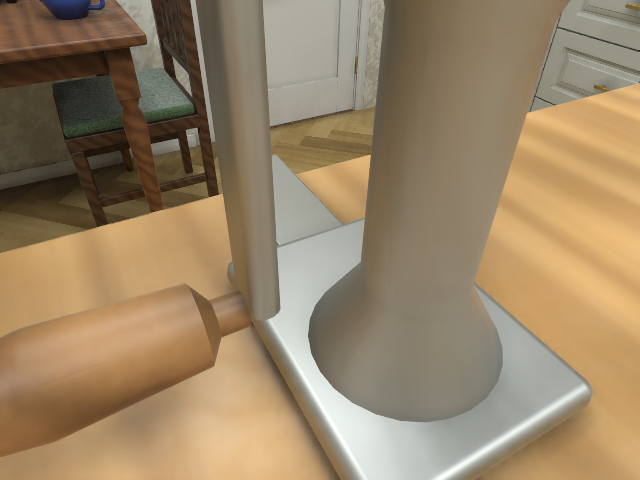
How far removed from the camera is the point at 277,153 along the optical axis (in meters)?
2.20

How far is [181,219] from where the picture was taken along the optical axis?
0.24 meters

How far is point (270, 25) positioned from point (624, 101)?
2016 mm

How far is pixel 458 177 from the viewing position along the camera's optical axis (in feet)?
0.35

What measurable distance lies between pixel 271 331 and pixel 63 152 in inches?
84.23

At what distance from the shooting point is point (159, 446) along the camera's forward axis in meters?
0.15

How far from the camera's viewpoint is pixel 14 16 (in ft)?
3.96

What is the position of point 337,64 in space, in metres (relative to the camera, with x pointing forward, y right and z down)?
(2.403, 0.092, -0.920)

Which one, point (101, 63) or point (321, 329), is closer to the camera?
point (321, 329)

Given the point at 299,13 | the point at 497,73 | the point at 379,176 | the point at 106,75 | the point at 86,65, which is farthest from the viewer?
the point at 299,13

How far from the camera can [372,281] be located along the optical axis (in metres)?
0.14

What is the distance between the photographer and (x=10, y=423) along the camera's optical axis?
8.8 centimetres

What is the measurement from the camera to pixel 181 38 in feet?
4.71

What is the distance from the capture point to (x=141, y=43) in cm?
111.6

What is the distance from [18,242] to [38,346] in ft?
6.14

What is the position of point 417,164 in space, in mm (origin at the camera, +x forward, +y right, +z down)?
(106, 23, -18)

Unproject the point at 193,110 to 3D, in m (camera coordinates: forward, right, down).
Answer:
(1.497, -0.413, -0.423)

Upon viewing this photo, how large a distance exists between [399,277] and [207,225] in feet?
0.44

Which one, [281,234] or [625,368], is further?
[281,234]

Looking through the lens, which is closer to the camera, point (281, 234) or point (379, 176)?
point (379, 176)

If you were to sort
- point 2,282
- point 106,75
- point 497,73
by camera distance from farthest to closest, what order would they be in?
point 106,75 → point 2,282 → point 497,73

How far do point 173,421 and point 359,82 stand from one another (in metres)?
2.54
